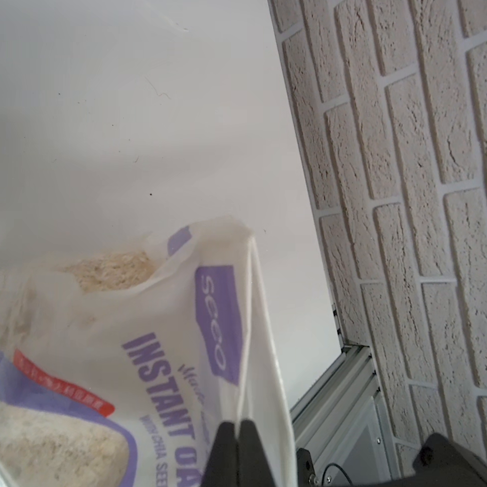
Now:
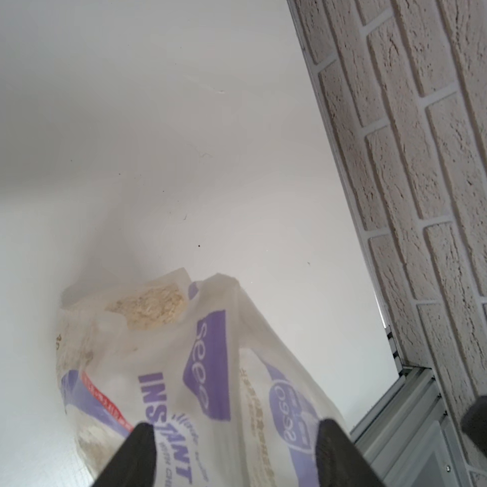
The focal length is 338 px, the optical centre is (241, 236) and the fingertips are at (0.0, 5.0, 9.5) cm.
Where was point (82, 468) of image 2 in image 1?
out of view
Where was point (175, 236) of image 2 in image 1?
[127, 193]
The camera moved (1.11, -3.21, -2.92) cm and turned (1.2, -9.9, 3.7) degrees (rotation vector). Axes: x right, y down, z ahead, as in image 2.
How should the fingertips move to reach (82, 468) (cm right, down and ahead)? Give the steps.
In image 1: out of view, so can't triangulate
Depth by eye: about 25.2 cm
Right of the camera: about -11.9 cm
Down from the camera: about 16.2 cm
From the fingertips = (right, down, depth) - fingertips = (-11.9, 16.2, 25.2) - (0.0, 5.0, 9.5) = (-11.9, 11.2, 15.7) cm
Between the fingers? no
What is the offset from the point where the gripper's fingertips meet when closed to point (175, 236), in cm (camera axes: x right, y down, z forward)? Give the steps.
In image 1: (127, 193)
Lens distortion: small, but non-square pixels can throw off triangulation
Depth by eye: about 32.0 cm
Right of the camera = (x - centre x) * depth / focal length = (175 - 241) * 32.0 / 338 = -6.2 cm
Down from the camera = (y - centre y) * depth / focal length = (236 - 236) * 32.0 / 338 = 0.0 cm
From the fingertips = (right, down, depth) - fingertips = (-6.2, 0.0, 32.0) - (0.0, 5.0, 9.5) = (-6.2, -5.0, 22.5) cm
Between the fingers? no
